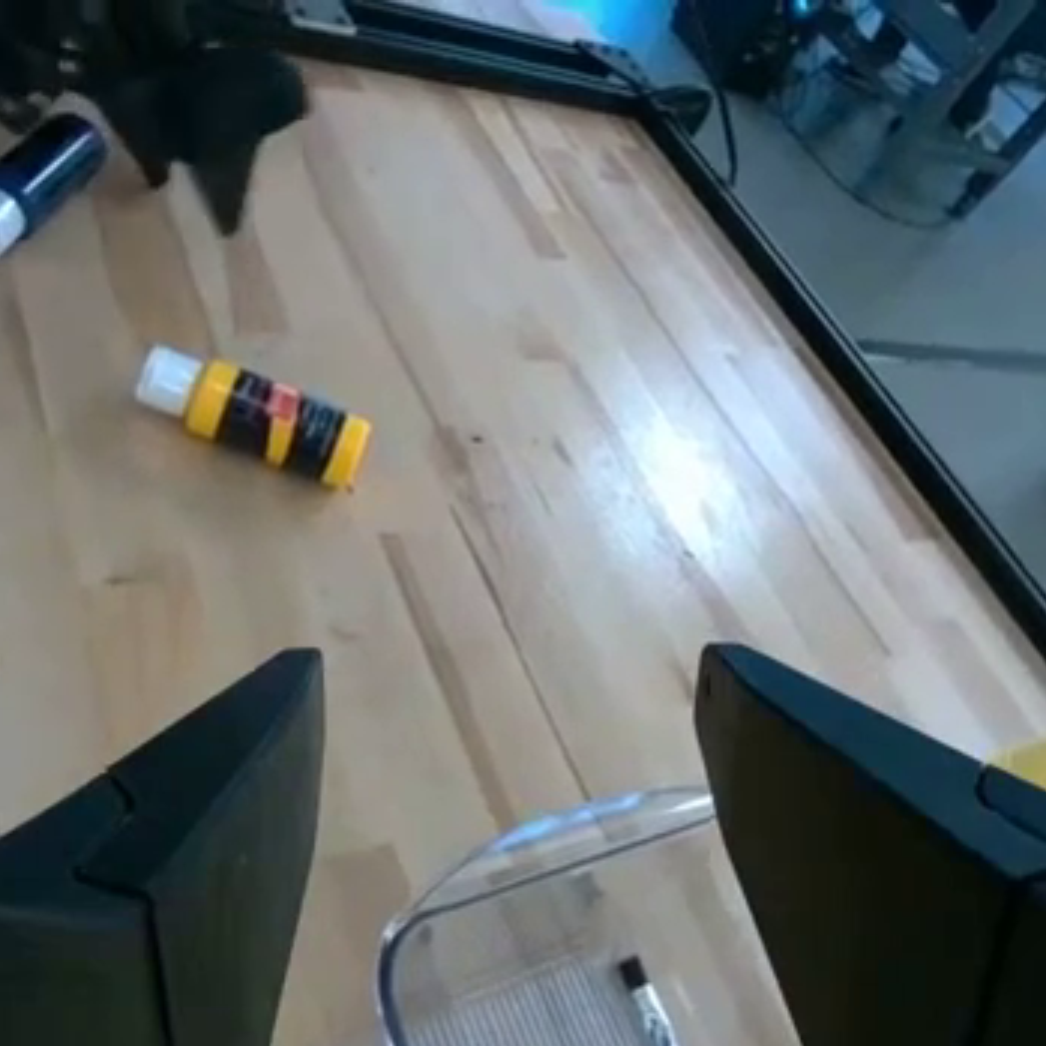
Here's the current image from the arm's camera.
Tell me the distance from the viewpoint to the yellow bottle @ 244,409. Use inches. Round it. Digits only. 17
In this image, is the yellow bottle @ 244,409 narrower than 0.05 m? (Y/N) Y.
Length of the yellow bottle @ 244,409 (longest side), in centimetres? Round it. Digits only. 10
